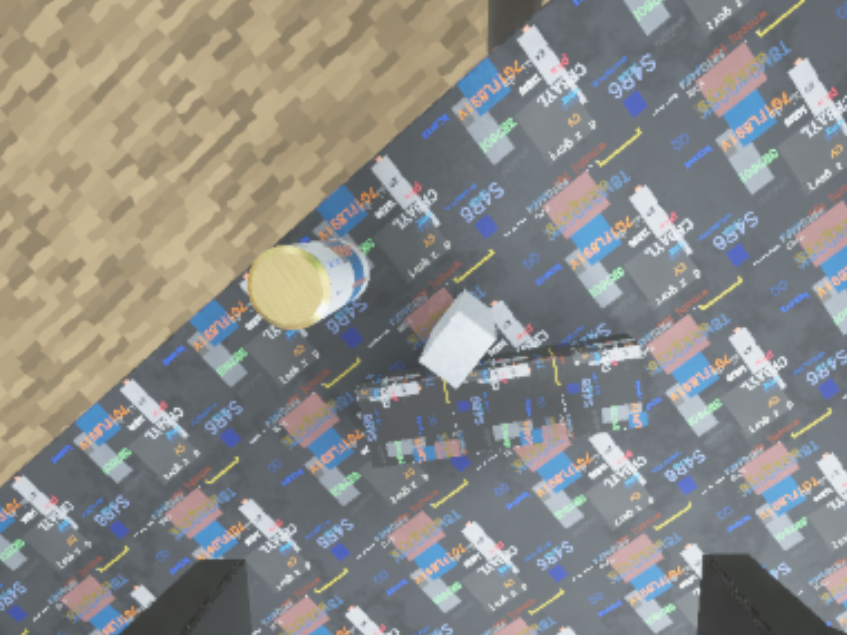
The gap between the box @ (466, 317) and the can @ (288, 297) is 6.7 cm.
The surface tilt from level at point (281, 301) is 0°.
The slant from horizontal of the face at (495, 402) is 0°.
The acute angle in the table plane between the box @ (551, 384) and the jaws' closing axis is 9°.
